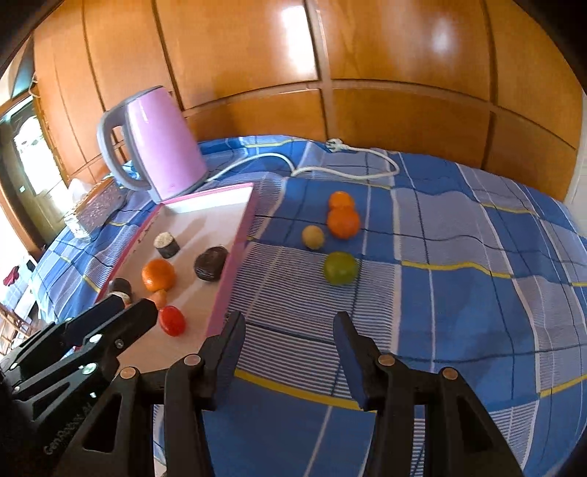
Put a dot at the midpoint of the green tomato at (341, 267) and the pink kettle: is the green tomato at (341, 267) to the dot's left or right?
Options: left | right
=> right
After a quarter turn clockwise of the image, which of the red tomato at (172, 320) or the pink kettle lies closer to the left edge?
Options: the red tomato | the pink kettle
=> the red tomato
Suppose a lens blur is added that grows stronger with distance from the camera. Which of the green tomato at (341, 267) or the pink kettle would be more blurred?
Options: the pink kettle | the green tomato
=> the pink kettle
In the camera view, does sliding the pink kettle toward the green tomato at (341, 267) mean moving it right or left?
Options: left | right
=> right
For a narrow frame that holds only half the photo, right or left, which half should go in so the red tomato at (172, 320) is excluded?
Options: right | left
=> right
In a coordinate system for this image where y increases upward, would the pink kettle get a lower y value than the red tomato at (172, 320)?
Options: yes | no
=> no
